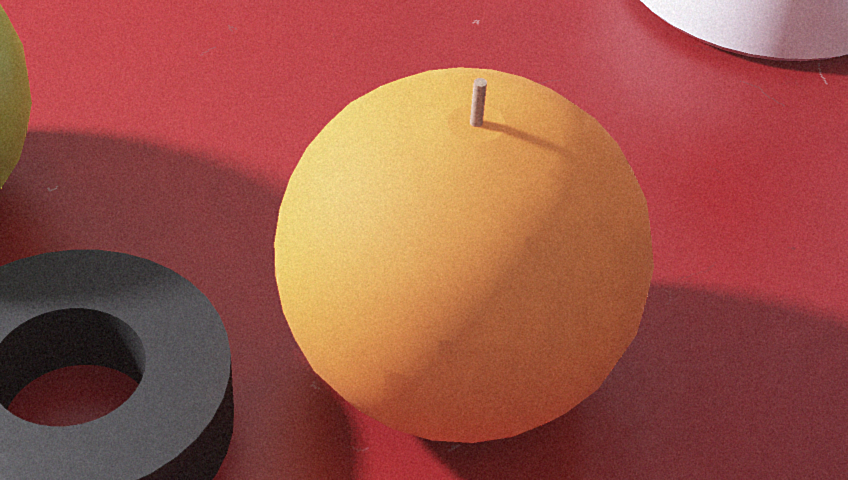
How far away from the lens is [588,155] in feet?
0.98

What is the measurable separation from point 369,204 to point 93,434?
0.242ft

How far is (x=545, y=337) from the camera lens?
289mm

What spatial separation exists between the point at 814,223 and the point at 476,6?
119 mm

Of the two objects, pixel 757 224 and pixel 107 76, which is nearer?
pixel 757 224

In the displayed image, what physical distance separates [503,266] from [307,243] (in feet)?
0.13

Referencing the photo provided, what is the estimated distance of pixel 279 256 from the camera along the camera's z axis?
31.1 centimetres

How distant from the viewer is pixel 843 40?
42.6 centimetres

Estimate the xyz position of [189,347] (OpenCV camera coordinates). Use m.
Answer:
(-0.050, 0.023, 0.323)

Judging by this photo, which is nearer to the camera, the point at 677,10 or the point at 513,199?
the point at 513,199

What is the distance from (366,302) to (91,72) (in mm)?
159

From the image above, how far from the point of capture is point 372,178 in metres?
0.29

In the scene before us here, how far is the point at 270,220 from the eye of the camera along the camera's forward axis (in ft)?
1.24

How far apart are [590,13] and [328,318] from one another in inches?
7.14

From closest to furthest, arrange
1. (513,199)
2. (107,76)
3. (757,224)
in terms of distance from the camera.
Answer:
(513,199) < (757,224) < (107,76)

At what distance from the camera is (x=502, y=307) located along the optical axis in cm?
28.5

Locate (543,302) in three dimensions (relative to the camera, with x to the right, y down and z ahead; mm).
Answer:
(22, 12, 287)

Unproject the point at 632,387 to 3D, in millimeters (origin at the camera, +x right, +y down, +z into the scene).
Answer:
(47, 33, 346)

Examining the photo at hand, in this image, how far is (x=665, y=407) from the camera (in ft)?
1.12

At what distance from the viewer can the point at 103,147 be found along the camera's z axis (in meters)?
0.39

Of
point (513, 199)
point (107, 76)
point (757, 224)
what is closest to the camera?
point (513, 199)

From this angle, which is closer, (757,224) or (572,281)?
(572,281)

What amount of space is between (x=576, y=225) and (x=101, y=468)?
0.10m
